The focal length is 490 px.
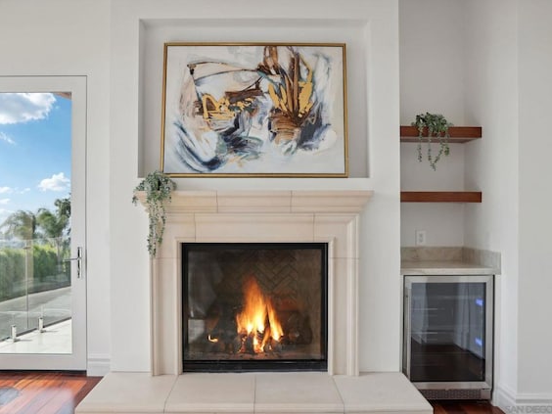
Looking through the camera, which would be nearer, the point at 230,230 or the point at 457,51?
the point at 230,230

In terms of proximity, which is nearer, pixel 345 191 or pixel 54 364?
pixel 345 191

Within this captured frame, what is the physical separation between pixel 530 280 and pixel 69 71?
3545 millimetres

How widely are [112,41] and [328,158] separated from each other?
5.31 feet

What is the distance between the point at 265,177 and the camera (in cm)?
321

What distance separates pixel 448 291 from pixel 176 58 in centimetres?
241

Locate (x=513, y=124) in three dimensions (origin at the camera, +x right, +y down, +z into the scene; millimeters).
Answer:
(1488, -516, 3103)

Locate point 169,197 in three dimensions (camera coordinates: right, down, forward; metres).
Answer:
(-0.67, -0.06, 3.05)

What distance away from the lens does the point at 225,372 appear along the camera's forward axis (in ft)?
10.6

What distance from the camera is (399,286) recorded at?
3253 millimetres

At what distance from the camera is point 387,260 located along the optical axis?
3.25m

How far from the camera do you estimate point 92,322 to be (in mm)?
3732

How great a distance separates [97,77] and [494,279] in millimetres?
3204

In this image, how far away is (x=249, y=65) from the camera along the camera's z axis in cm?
329

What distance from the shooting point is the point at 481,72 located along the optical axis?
3489 millimetres

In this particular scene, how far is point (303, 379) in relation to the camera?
312cm

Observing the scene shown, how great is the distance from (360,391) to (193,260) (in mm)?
1329

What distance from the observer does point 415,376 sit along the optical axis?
3.34 metres

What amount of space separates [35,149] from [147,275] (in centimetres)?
145

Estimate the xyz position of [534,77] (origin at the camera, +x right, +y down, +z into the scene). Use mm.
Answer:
(1600, -799, 3060)
